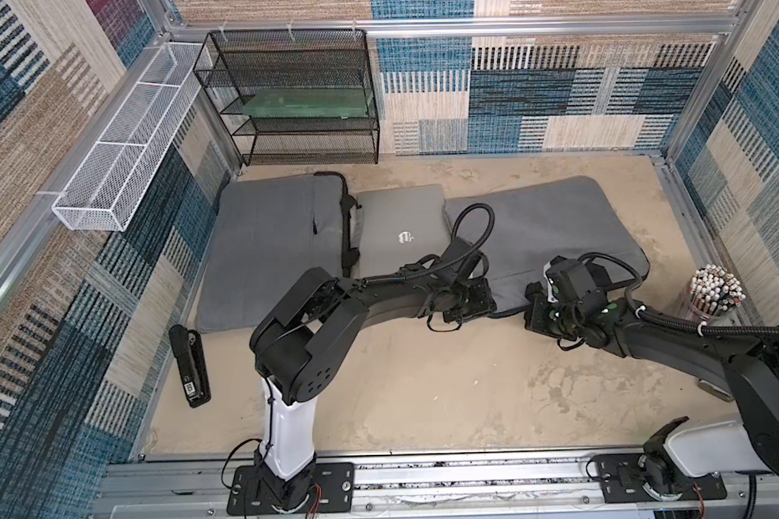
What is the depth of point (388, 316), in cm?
60.7
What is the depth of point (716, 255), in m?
1.086
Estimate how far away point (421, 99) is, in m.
1.136
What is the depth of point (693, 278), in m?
0.788
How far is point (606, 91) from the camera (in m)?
1.128
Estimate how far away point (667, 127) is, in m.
1.212
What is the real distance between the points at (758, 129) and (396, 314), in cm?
84.0
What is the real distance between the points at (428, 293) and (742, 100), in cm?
82.1
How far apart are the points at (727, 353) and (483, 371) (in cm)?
47.0
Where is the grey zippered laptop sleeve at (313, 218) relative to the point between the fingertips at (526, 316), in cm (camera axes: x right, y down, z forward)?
-47.2, -19.3, 15.6
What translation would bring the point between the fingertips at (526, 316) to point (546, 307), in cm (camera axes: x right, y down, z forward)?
1.8, -3.9, -9.5
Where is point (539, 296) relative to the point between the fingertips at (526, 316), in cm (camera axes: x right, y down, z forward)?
0.5, -5.9, -9.2
